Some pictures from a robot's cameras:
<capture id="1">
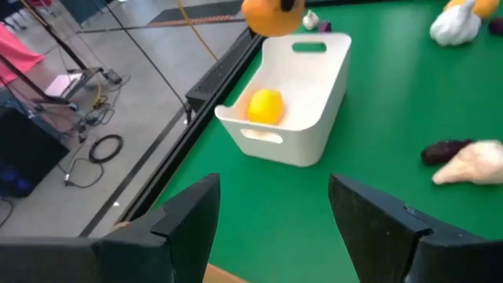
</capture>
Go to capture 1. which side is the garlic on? right
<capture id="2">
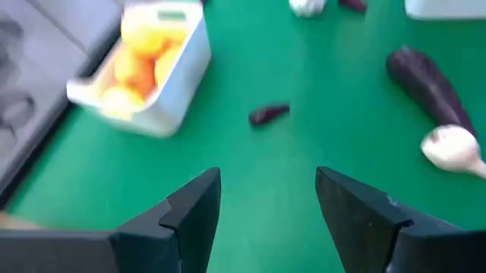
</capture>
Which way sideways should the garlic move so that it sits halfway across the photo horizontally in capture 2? left
